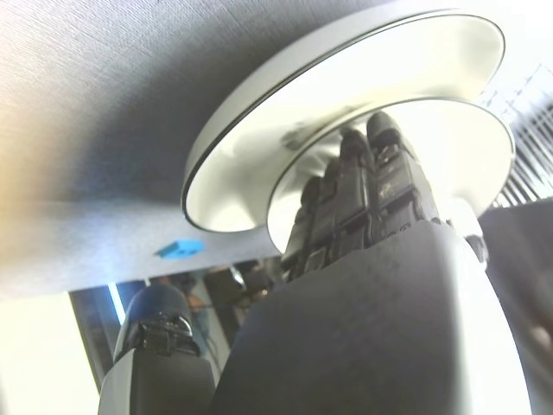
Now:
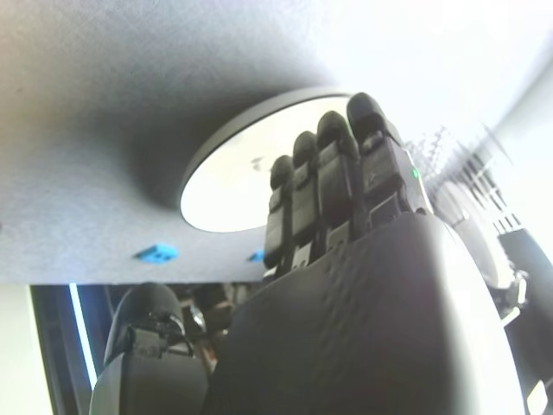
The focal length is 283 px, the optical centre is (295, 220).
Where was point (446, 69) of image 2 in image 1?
out of view
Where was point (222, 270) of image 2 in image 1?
[256, 249]
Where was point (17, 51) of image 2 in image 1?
out of view
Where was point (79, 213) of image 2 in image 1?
[68, 227]
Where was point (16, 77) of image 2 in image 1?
out of view
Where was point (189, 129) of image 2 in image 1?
[187, 103]
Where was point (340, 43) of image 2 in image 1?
out of view
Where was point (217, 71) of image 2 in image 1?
out of view
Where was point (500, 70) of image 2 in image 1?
out of view
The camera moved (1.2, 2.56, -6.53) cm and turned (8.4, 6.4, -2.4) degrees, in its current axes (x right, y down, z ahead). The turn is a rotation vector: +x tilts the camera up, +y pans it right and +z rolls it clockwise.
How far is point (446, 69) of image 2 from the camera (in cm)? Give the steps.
Same point in image 1: out of view, so can't triangulate
Estimated depth ~ 25.6 cm
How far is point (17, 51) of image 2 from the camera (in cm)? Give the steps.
Same point in image 1: out of view, so can't triangulate
Estimated depth ~ 10.5 cm
